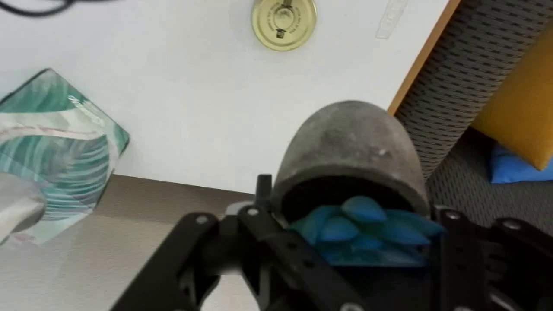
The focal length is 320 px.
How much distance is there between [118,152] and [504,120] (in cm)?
62.1

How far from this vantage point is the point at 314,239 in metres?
0.100

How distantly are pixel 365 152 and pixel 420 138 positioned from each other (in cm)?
44.1

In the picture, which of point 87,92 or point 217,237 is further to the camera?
point 87,92

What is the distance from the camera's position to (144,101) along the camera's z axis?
14.81 inches

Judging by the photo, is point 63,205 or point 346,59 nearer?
point 63,205

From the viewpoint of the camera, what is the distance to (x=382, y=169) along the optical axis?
107mm

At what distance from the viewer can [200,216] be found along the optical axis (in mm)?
115

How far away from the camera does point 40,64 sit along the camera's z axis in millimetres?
339

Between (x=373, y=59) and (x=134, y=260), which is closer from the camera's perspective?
(x=373, y=59)

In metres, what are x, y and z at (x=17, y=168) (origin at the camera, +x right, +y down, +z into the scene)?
(-0.206, 0.009, 0.252)

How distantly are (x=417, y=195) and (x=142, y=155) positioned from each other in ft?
1.273

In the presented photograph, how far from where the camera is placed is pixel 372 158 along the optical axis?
110 mm

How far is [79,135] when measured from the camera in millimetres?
319

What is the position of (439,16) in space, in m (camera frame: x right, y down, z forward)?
(0.171, -0.149, 0.335)

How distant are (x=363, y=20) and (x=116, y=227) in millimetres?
570

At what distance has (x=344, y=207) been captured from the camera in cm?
11.1
